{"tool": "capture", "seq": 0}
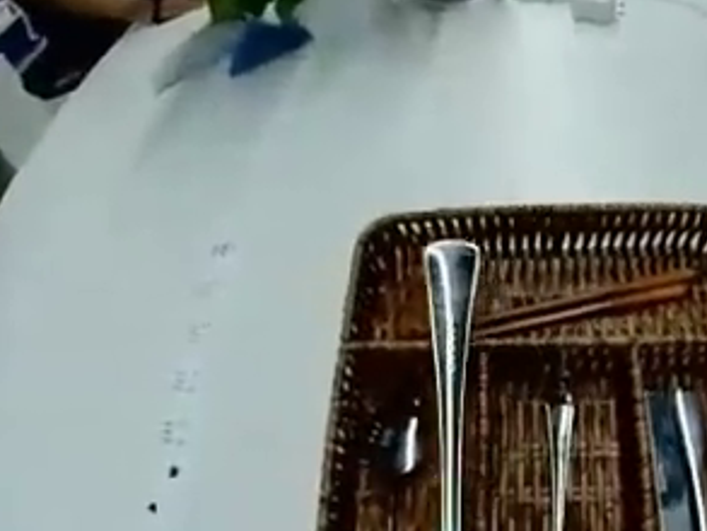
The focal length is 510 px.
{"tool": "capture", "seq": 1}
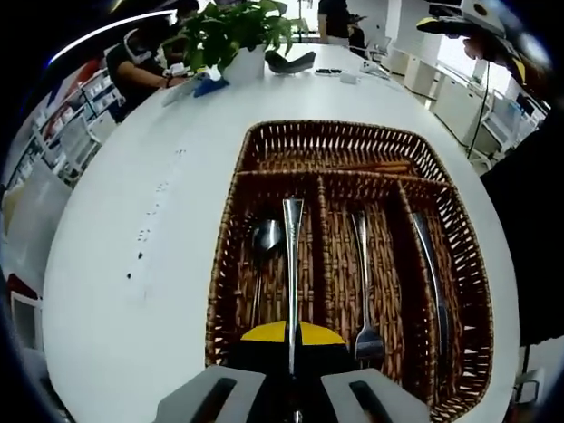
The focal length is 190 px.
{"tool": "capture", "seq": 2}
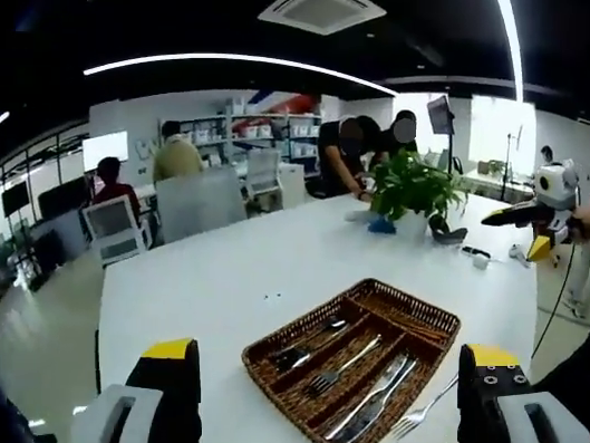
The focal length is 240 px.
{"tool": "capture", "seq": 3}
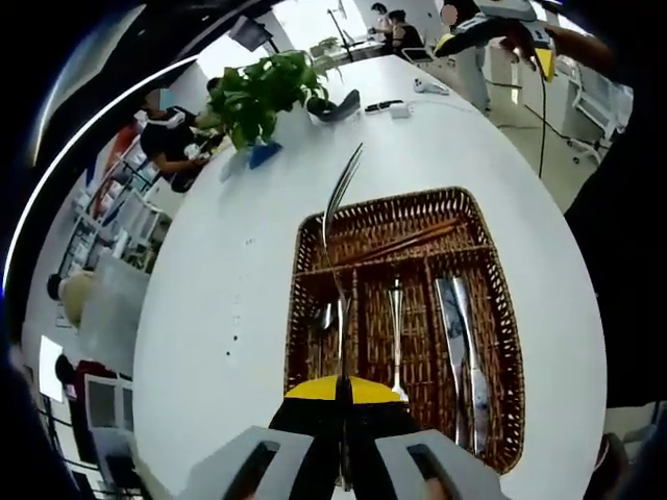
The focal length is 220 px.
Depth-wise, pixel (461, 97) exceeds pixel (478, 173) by 13.8 centimetres.
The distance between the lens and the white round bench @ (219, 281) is 41.0 centimetres.
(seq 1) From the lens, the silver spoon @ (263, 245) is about 18.2 centimetres away.
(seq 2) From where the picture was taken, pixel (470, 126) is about 380.8 centimetres away.
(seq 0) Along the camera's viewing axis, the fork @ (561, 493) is 24.0 centimetres out.
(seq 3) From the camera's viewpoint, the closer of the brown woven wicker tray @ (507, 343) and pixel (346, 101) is the brown woven wicker tray @ (507, 343).
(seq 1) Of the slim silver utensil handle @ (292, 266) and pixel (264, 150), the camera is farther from pixel (264, 150).
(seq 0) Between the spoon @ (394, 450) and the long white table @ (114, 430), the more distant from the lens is the long white table.
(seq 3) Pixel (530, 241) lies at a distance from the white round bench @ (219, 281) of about 57.1 centimetres.
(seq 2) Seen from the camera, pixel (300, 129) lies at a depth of 514.3 centimetres.
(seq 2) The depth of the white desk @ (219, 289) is 60.7 centimetres.
